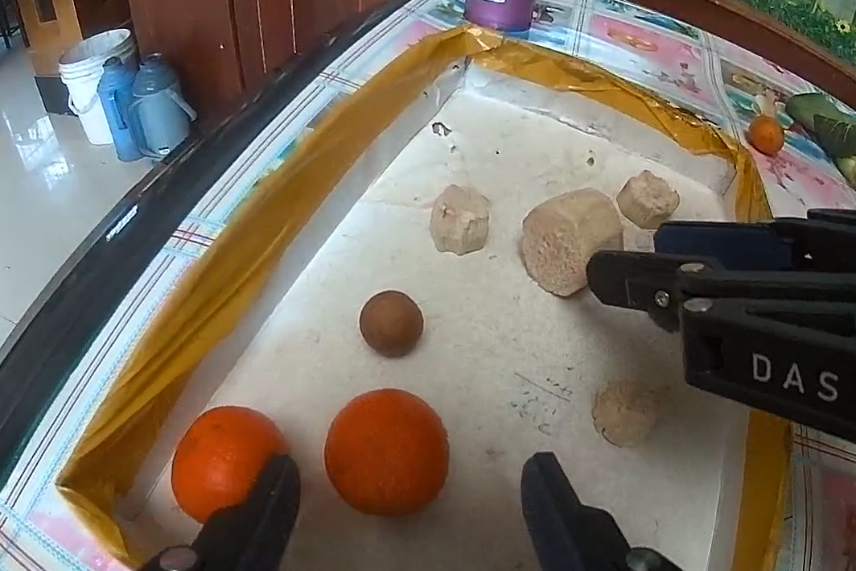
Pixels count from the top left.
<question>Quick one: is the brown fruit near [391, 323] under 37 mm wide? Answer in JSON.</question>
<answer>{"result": true}</answer>
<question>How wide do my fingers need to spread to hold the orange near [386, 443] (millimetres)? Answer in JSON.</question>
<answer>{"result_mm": 33}</answer>
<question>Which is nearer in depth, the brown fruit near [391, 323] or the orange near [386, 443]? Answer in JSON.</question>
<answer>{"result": "orange"}</answer>
